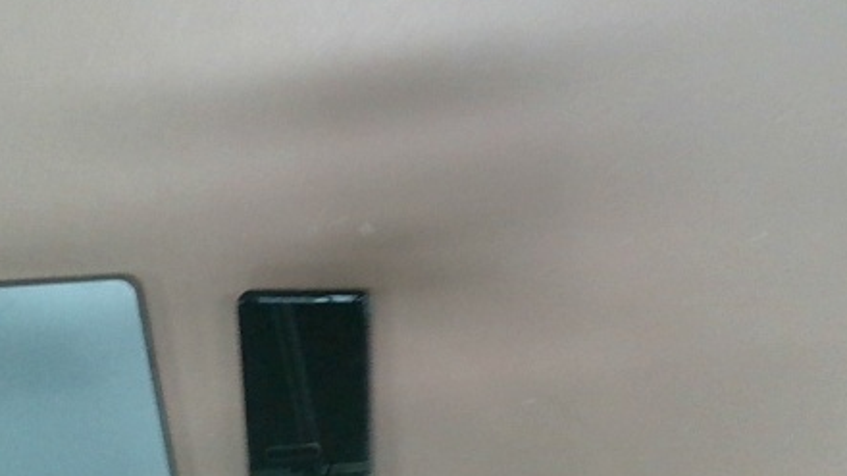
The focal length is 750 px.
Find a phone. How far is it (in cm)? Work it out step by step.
Position in the image: (305, 417)
Edges: (245, 419), (370, 417)
Span in pixels = sqrt((370 - 245)**2 + (419 - 417)**2) = 125 px
True span ~ 7.0 cm
Distance from the camera = focal length * true span / span in pixels = 750 * 7.0 / 125 = 42.0 cm
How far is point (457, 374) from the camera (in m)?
0.419
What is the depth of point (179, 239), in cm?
39.5
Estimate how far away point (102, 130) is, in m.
0.378
